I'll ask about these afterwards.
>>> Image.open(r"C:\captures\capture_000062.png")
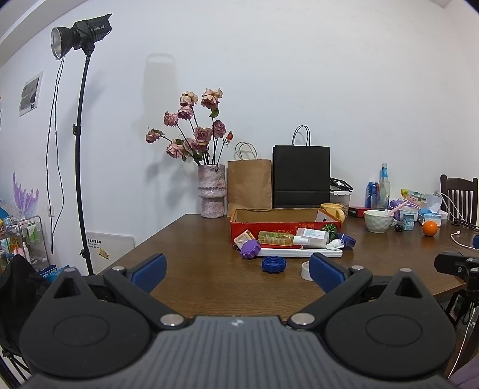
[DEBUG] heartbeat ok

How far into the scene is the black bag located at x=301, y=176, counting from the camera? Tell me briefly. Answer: Around 37.2 inches.
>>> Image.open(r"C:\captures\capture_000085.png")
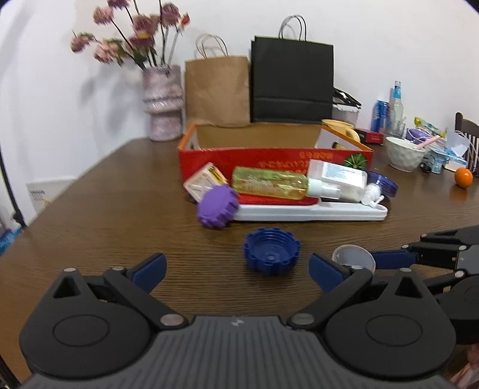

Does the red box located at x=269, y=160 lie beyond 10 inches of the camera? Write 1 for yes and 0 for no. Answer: 1
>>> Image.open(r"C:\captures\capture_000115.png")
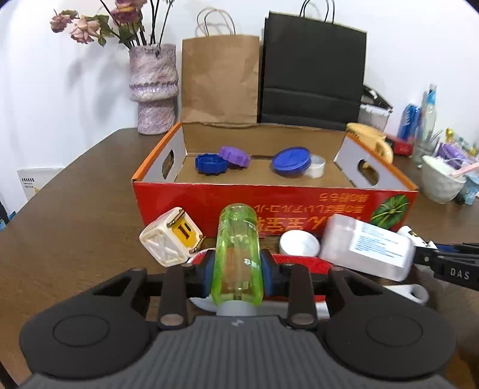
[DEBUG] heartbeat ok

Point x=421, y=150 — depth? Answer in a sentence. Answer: I'd say 19.3 inches.
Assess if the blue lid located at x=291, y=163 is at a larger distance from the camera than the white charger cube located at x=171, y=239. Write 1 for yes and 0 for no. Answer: 1
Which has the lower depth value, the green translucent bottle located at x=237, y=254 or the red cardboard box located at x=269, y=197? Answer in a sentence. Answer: That would be the green translucent bottle.
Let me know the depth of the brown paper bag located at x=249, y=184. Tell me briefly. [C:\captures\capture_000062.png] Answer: Estimated at 40.1 inches.
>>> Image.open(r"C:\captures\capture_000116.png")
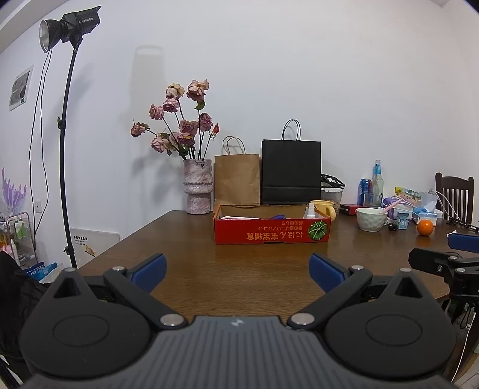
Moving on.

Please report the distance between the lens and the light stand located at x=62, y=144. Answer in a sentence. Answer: The light stand located at x=62, y=144 sits about 28.6 inches away.
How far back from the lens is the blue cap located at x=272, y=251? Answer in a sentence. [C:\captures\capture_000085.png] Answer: I'd estimate 8.5 inches.
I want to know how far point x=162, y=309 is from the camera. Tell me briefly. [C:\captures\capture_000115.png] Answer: Estimated at 2.5 inches.
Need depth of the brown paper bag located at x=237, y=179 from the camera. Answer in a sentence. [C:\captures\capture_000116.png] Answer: It's about 38.6 inches away.
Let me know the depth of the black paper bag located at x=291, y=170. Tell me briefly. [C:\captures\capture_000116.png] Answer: 36.0 inches or so.
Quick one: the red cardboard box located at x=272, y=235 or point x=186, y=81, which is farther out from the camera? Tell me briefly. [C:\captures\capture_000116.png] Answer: Point x=186, y=81, I'd say.
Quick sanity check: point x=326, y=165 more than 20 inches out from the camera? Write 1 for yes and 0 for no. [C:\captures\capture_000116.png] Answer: 1
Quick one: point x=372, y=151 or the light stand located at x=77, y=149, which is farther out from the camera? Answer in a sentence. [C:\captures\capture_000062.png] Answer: Point x=372, y=151 is further.
